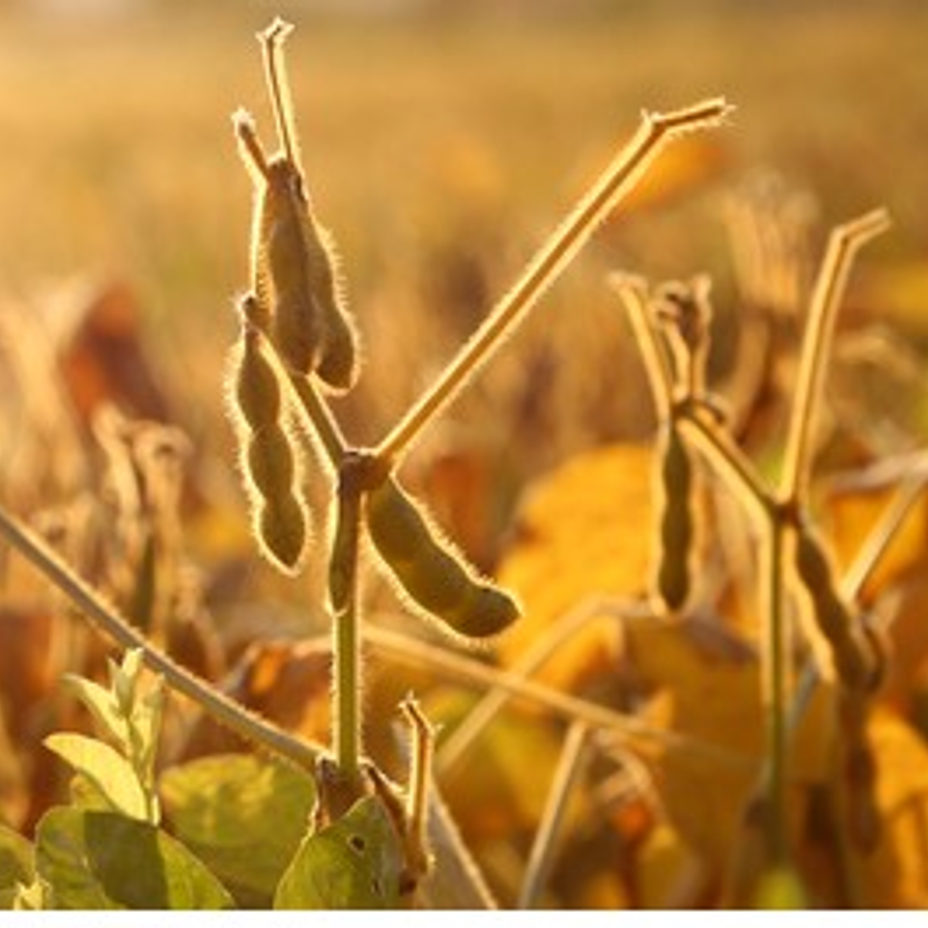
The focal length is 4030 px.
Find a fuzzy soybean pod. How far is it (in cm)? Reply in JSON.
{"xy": [267, 453], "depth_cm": 69.9}
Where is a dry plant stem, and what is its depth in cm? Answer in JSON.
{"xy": [103, 611], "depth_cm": 76.8}
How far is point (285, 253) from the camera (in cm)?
67.6
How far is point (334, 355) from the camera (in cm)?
68.1
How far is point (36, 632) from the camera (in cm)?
109.1
